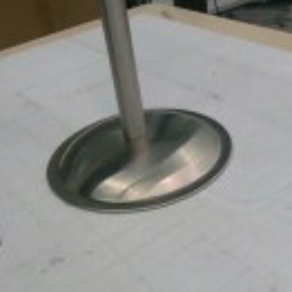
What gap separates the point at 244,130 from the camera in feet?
1.31

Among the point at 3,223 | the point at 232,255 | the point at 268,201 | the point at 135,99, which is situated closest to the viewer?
the point at 232,255

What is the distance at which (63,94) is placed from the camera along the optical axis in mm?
523

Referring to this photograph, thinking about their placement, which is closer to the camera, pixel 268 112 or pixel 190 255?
pixel 190 255

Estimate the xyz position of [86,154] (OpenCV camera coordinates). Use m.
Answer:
(-0.048, 0.007, 0.394)

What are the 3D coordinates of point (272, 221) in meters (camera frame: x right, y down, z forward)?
(0.078, 0.047, 0.296)

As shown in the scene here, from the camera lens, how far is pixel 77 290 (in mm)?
273

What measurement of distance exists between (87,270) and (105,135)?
15.4 centimetres

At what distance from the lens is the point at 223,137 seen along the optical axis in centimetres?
38.9

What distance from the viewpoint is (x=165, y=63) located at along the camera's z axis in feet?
1.82

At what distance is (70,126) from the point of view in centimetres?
45.4

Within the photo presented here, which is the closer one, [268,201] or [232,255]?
[232,255]

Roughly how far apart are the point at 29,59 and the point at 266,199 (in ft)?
1.41

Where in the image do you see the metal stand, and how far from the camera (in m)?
(141, 156), 0.374 m

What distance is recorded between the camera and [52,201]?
1.160 ft

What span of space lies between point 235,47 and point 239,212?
0.30 meters

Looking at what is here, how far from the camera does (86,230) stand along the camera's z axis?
319 millimetres
